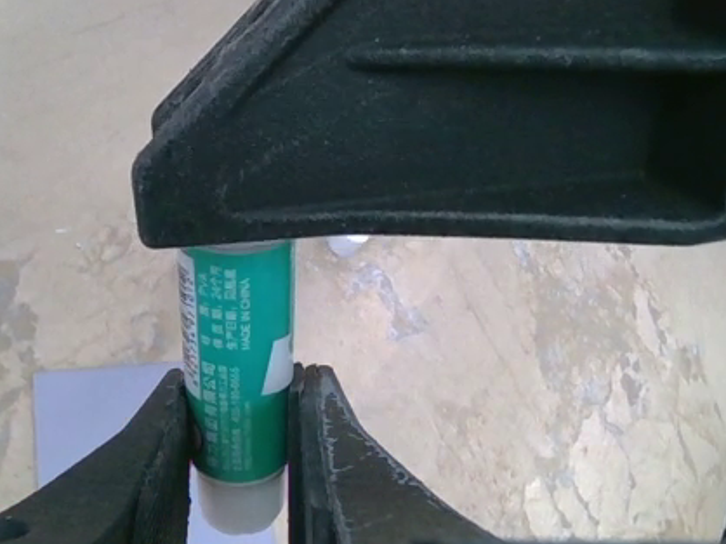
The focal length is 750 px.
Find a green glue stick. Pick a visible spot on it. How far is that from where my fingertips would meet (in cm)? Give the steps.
Where the fingertips would meet: pixel (256, 379), depth ≈ 14.8 cm
Green glue stick: pixel (237, 280), depth ≈ 11.6 cm
Forward = object depth - fingertip depth = 11.6 - 14.8 = -3.2 cm
Right of the fingertips ≈ -0.1 cm
Down from the fingertips ≈ -2.1 cm
Total distance = √(forward² + right² + down²) = √((-3.2)² + (-0.1)² + (-2.1)²) = 3.8 cm
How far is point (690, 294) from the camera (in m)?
0.563
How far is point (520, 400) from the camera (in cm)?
46.6
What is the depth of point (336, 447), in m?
0.102
